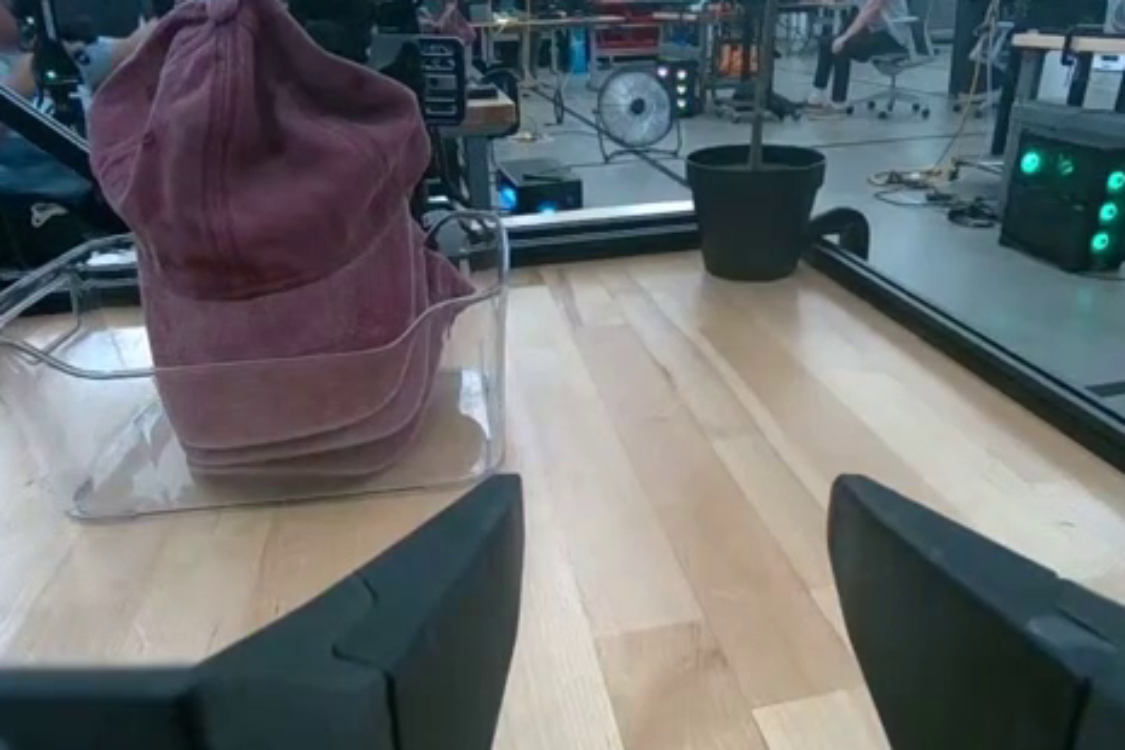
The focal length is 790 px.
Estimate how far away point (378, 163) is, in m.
0.394
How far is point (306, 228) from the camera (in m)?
0.382
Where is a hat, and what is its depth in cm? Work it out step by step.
Pixel: (260, 141)
Edges: (139, 262), (417, 180)
Size in the image = √((417 − 139)² + (262 − 180)²) = 290 px
True size ≈ 14.4 cm
Distance from the camera = focal length × true size / size in the image = 790 × 14.4 / 290 = 39.2 cm
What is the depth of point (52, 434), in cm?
38.6
